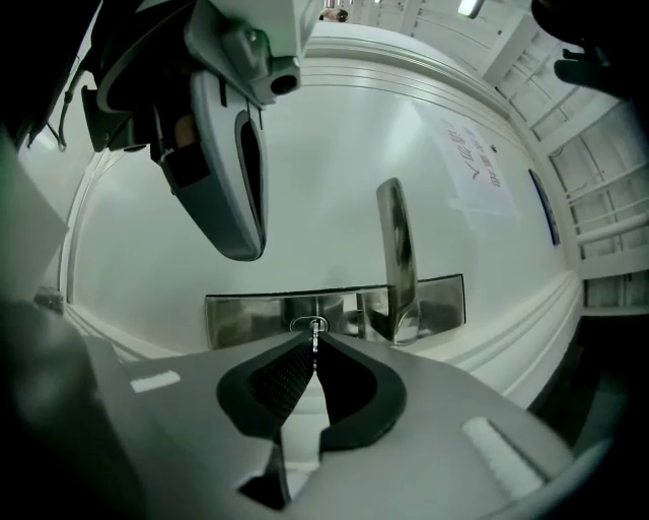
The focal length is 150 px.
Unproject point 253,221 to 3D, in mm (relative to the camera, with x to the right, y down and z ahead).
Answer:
(-40, -19, 81)

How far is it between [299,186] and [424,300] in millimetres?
208

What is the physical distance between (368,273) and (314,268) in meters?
0.061

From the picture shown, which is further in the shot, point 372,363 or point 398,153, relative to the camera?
point 398,153

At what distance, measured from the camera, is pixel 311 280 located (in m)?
0.167

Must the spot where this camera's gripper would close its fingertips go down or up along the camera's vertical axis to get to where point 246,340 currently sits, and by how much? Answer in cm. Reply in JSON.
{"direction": "down", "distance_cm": 3.9}

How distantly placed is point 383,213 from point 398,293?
0.208 ft

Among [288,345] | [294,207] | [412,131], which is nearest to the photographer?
[288,345]

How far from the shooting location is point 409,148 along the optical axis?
0.658ft

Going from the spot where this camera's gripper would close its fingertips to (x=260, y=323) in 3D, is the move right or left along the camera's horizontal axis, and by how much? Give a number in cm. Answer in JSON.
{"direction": "left", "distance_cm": 6.0}

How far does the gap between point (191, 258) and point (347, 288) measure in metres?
0.205

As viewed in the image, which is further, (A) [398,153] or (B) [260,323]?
(A) [398,153]

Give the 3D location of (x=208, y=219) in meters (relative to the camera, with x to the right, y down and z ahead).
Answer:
(-0.057, -0.018, 0.064)

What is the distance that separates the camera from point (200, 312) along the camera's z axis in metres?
0.154

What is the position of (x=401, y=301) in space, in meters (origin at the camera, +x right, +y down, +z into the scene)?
(0.055, 0.032, 0.099)

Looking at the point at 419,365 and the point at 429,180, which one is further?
the point at 429,180

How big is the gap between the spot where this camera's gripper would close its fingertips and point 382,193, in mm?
120

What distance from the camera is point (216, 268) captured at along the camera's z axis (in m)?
0.165

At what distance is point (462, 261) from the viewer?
170 mm

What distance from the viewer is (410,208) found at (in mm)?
182

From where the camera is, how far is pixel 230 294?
0.160 m

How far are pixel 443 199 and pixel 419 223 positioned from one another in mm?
69

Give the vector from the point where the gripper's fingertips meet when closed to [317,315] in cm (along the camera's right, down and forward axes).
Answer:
(0.2, 0.7, 4.2)

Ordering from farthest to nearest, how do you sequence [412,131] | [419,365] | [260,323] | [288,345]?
1. [412,131]
2. [260,323]
3. [288,345]
4. [419,365]

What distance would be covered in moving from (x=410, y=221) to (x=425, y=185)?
0.237 ft

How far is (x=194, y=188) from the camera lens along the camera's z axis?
2.00 inches

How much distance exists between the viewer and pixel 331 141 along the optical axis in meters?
0.200
